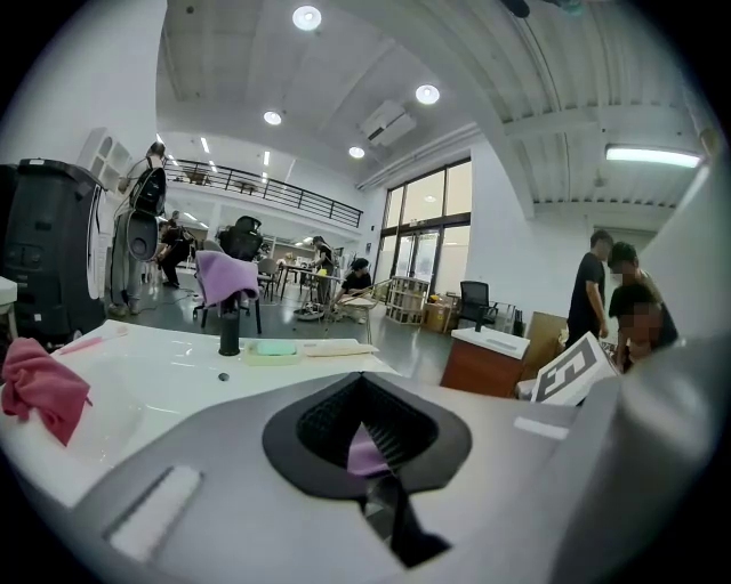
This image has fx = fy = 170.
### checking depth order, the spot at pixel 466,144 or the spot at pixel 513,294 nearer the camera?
the spot at pixel 513,294

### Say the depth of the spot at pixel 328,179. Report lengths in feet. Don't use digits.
twenty feet

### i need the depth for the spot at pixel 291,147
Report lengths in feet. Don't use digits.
sixteen feet

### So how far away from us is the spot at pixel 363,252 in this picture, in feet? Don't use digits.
twenty-two feet

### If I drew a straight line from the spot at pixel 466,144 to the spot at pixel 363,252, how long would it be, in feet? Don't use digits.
sixteen feet

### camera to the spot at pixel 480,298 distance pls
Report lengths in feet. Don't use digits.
seven feet

